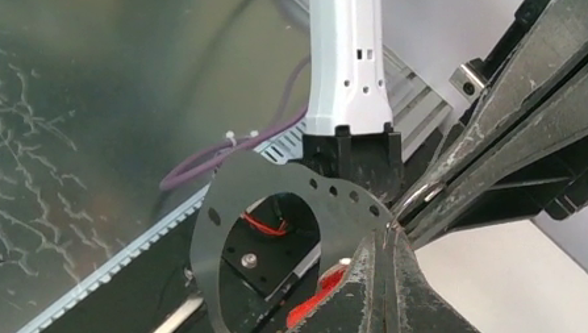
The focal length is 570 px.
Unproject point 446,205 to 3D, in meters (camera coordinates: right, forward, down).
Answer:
(0.048, 0.175, 0.012)

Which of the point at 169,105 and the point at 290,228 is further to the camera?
the point at 169,105

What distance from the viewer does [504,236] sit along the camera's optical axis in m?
0.691

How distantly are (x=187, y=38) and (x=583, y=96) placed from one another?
56.1cm

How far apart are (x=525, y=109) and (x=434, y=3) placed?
592 millimetres

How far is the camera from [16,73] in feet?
1.887

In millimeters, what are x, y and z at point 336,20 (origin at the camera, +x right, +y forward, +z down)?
(35, 461, -117)

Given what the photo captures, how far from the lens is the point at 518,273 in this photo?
2.176ft

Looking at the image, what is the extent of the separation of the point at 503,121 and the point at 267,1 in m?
0.628

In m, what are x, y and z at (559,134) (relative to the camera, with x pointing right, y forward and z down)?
(0.084, 0.170, -0.010)

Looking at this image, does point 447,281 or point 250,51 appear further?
point 250,51

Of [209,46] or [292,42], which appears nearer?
[209,46]

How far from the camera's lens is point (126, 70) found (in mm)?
621

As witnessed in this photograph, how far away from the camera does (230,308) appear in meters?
0.519

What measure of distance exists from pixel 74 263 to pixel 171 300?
83 millimetres

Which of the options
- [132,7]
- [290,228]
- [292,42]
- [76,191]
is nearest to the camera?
[76,191]

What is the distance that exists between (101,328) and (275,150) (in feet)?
0.825

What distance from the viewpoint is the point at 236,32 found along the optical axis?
709 millimetres

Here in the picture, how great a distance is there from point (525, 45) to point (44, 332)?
0.420 m

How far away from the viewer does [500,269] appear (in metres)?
0.657

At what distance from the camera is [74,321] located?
471mm

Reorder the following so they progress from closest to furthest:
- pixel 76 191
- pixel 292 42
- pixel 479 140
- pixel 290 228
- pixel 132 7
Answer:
pixel 479 140
pixel 76 191
pixel 290 228
pixel 132 7
pixel 292 42

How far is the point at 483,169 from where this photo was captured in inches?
6.85
